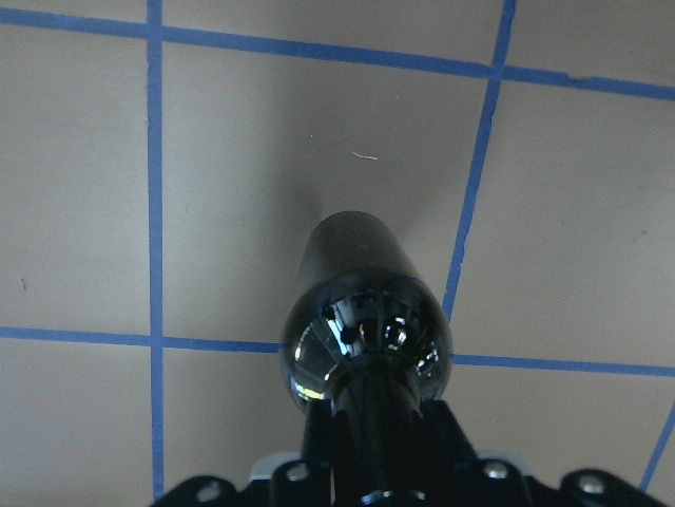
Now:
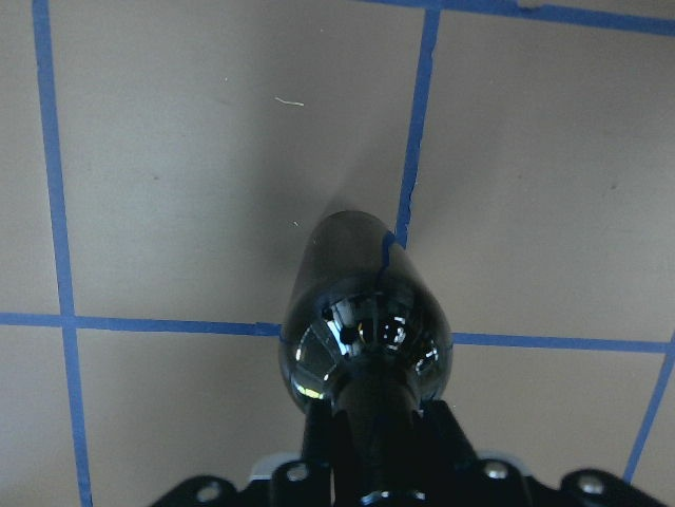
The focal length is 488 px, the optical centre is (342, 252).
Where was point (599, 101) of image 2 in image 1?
[635, 159]
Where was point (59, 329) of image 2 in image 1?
[148, 347]
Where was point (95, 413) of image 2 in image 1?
[173, 423]
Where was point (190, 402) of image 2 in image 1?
[258, 415]
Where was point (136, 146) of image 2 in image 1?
[229, 192]
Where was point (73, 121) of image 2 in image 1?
[175, 170]
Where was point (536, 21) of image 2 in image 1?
[583, 91]
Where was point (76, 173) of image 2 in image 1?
[174, 214]
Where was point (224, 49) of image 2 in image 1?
[311, 110]
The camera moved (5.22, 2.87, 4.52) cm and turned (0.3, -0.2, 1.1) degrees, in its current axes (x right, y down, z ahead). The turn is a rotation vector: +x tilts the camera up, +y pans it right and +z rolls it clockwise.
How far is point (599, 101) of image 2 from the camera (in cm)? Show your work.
In image 1: (635, 159)
Lens distortion: small
Without the rotation = (635, 159) rotated by (-0.3, 0.2, -1.1) degrees = (635, 156)
Parallax in y = 156 − 101 = 55 px
Pixels from centre = 156 − 252 = -96 px
Depth = (focal length × move down − pixels from centre × move ahead) / parallax = (488 × 2.87 − (-96) × 4.52) / 55 = (1400.56 − (-433.92)) / 55 = 1834.48 / 55 = 33.4 cm
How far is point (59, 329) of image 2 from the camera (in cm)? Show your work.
In image 1: (148, 347)
Lens distortion: small
Without the rotation = (148, 347) rotated by (-0.3, 0.2, -1.1) degrees = (152, 353)
Parallax in x = 152 − 59 = 93 px
Pixels from centre = 152 − 342 = -190 px
Depth = (focal length × move right − pixels from centre × move ahead) / parallax = (488 × 5.22 − (-190) × 4.52) / 93 = (2547.36 − (-858.8)) / 93 = 3406.16 / 93 = 36.6 cm
